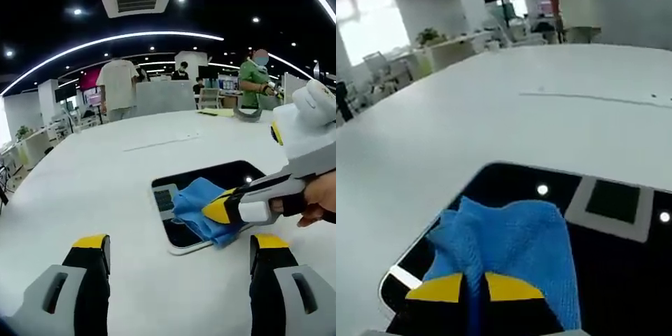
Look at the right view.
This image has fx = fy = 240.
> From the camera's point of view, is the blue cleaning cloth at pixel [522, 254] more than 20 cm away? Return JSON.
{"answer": false}
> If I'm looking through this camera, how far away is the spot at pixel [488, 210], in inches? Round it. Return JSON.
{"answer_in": 5}
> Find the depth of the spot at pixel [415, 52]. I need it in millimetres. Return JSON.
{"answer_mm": 3345}
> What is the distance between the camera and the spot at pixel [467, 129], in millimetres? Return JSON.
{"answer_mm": 319}
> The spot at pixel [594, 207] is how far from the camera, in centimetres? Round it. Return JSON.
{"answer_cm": 16}
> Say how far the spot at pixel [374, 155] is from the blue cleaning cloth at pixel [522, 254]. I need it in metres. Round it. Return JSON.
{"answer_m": 0.29}
